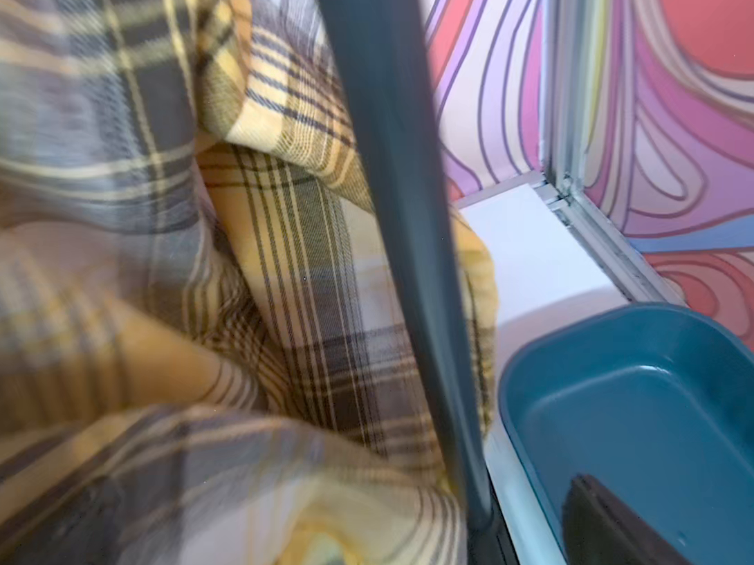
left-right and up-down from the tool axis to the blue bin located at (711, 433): Right: 26.4 cm and down: 18.2 cm.
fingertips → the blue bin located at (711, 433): 36.9 cm.
